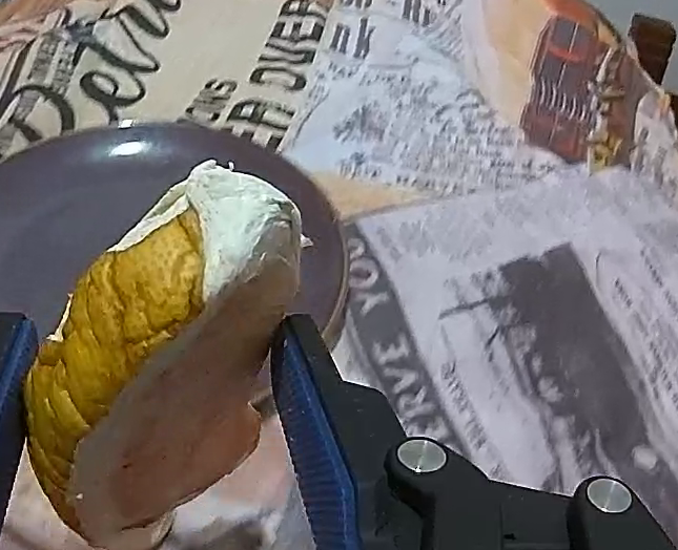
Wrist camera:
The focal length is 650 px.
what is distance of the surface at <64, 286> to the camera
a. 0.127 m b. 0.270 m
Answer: b
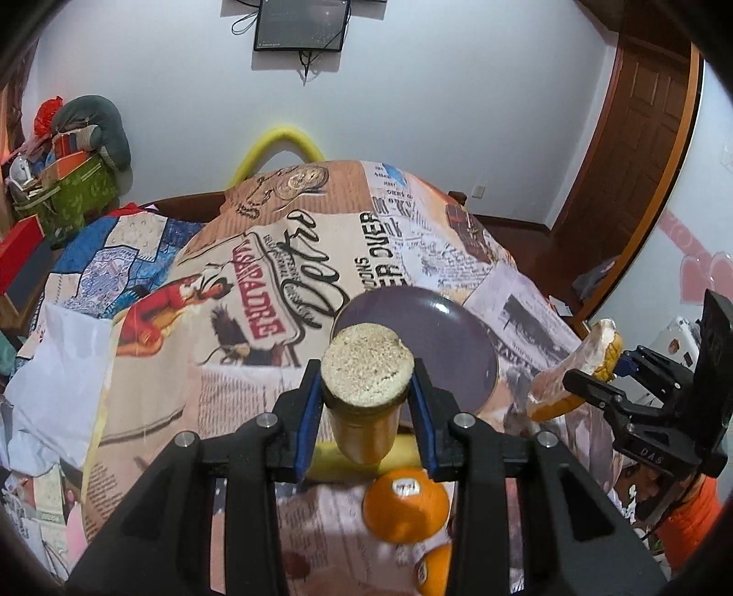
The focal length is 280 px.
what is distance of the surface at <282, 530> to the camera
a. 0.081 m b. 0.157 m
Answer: b
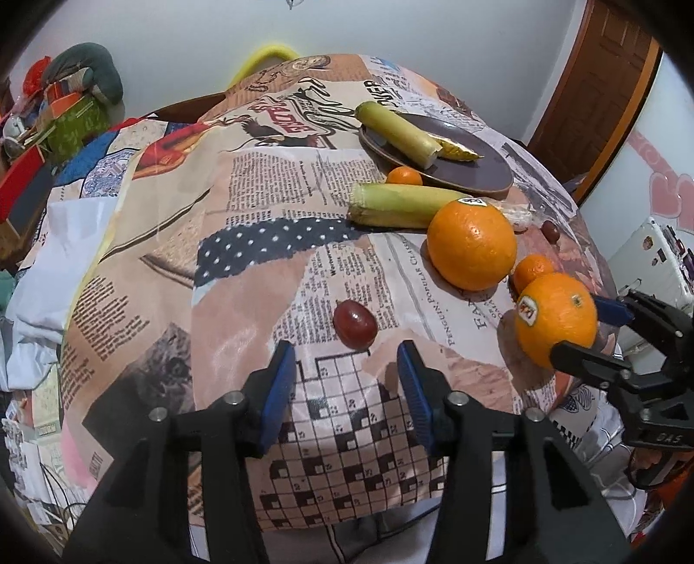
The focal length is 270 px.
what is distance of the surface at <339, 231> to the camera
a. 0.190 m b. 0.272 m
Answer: a
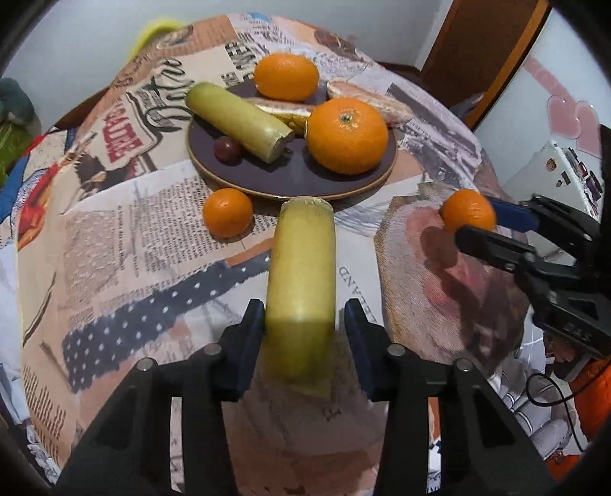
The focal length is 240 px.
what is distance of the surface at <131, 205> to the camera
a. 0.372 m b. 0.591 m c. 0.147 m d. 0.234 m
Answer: c
